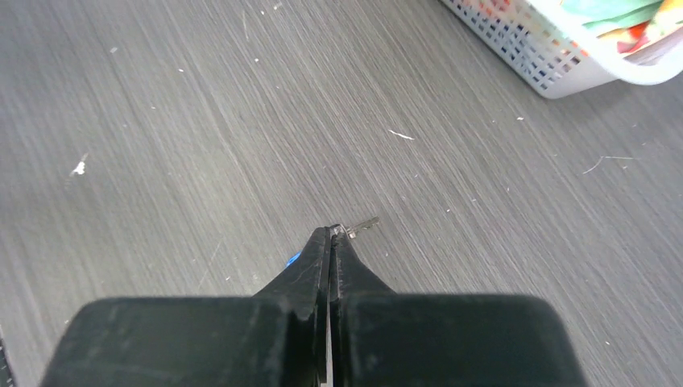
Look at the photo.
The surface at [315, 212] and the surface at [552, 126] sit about 251mm from each other.
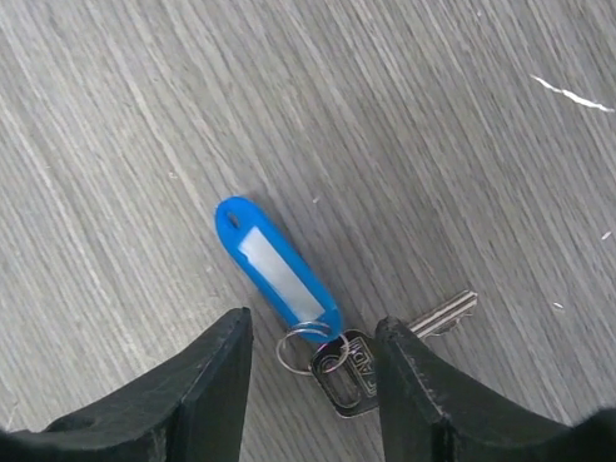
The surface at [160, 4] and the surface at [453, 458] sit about 148mm from each other.
